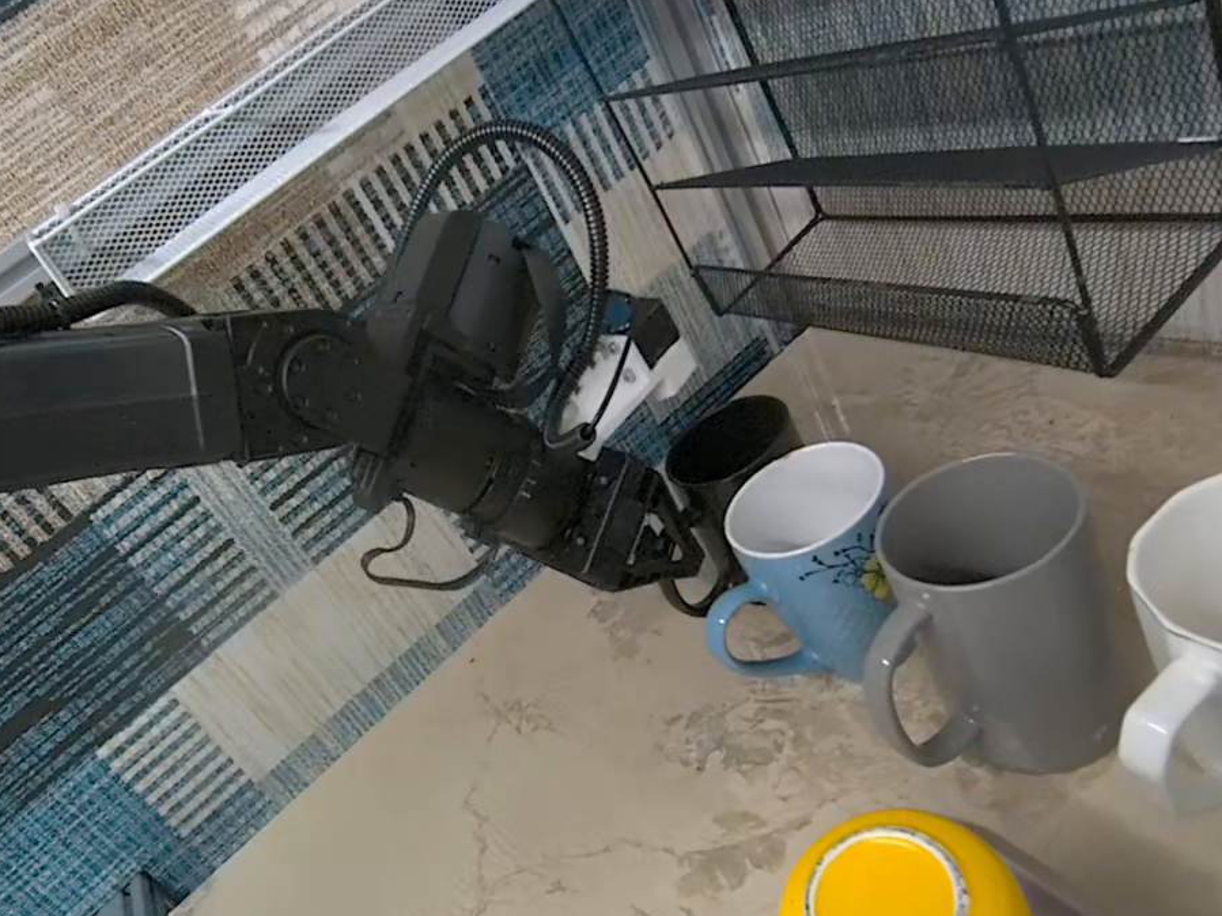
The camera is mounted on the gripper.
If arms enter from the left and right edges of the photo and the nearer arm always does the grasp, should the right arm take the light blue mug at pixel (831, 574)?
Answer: Yes.
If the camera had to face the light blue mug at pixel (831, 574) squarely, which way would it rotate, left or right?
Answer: Right.
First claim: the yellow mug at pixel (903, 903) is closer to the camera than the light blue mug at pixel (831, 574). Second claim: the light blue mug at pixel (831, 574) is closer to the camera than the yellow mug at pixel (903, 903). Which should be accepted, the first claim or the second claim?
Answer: The first claim.
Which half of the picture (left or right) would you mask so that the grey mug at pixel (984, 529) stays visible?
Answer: Left.
